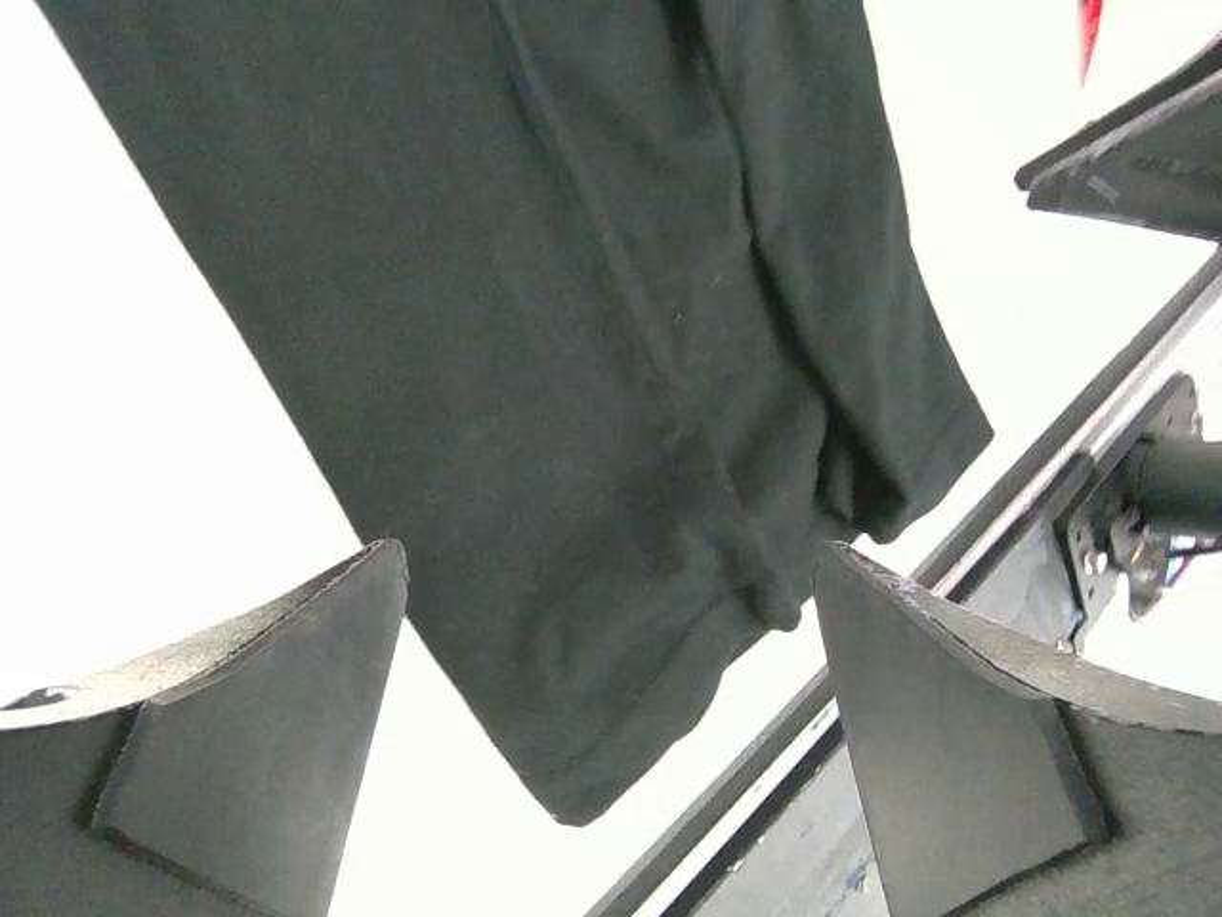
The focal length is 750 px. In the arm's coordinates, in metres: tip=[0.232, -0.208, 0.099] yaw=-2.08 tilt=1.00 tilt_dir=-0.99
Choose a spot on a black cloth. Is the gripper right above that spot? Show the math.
Black cloth: at (562, 268)
Spot straight below the gripper: (442, 519)
Gap right in the image ≈ 0.041 m
Gap up in the image ≈ 0.077 m
Image right, in the arm's axes = (cos(yaw), sin(yaw)) = (cos(-2.08), sin(-2.08)) = (-0.487, -0.873)
Image up, in the arm's axes = (-sin(yaw), cos(yaw)) = (0.873, -0.487)
Move = gap right * image right + gap up * image up = 0.041 * (-0.487, -0.873) + 0.077 * (0.873, -0.487) = (0.047, -0.073) m
New position = tip + move = (0.232, -0.208) + (0.047, -0.073) = (0.279, -0.281) m
Length of the move = sqrt(0.047^2 + (-0.073)^2) = 0.087 m
Lined up (within 0.02 m)? 0.087 >= 0.02, so no
